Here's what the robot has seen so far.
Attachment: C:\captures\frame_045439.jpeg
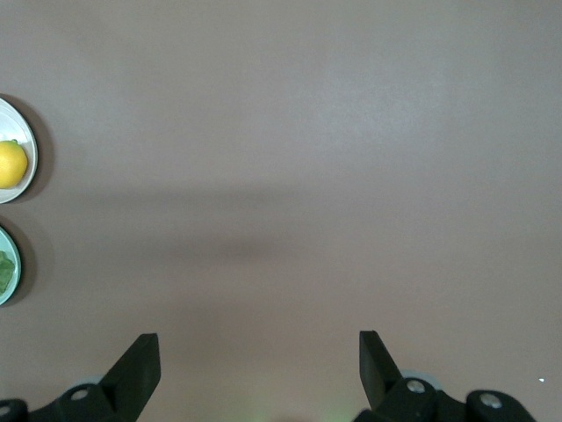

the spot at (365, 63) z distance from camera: 0.56 metres
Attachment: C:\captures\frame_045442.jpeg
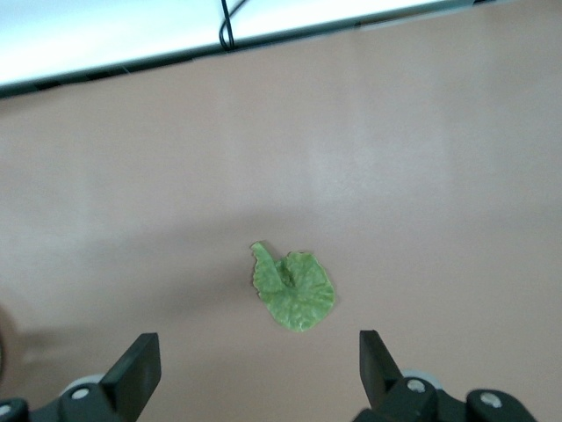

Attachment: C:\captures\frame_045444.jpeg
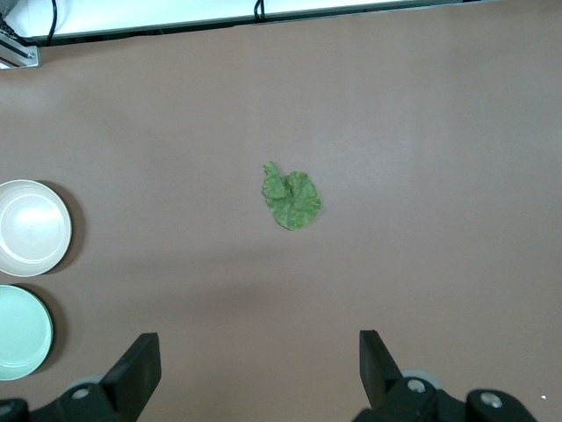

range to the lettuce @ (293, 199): 0.69 metres
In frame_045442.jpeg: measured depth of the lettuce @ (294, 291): 0.51 metres
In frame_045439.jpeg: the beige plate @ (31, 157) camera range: 0.60 metres
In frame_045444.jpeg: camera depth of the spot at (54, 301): 0.72 metres
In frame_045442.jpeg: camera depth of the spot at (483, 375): 0.50 metres
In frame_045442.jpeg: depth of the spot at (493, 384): 0.50 metres
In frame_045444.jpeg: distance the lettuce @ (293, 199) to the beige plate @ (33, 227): 0.54 metres
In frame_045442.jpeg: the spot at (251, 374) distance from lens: 0.52 metres
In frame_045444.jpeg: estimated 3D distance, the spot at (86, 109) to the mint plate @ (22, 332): 0.49 metres
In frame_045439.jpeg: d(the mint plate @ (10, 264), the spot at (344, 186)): 0.65 metres
